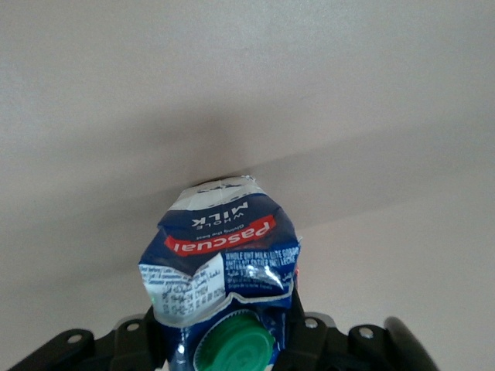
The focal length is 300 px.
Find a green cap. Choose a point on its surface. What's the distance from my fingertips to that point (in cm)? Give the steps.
Where the fingertips would meet: pixel (229, 295), depth ≈ 16.4 cm
Green cap: pixel (240, 344), depth ≈ 10.4 cm
Forward = object depth − fingertip depth = 10.4 − 16.4 = -6.0 cm
Right of the fingertips ≈ 0.8 cm
Down from the fingertips ≈ -0.5 cm
Distance = √(forward² + right² + down²) = √((-6.0)² + 0.8² + (-0.5)²) = 6.1 cm
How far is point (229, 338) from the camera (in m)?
0.103
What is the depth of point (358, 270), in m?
0.345
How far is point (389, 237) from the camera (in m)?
0.331
